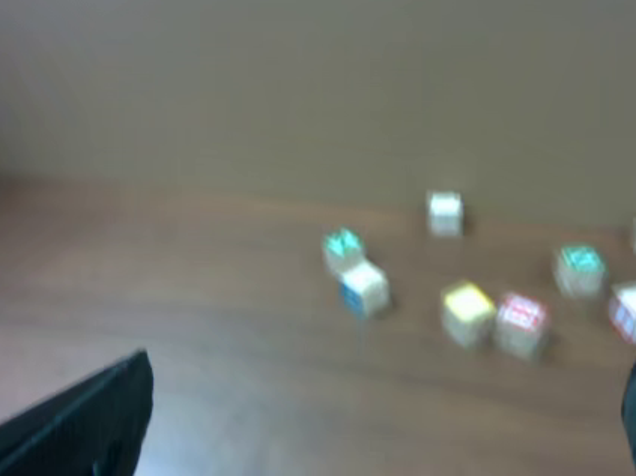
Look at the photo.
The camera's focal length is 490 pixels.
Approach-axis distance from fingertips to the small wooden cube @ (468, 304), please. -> 25.6 centimetres.
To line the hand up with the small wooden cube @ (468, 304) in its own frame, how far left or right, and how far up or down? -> Move 6.4 centimetres to the right and 16.7 centimetres down.
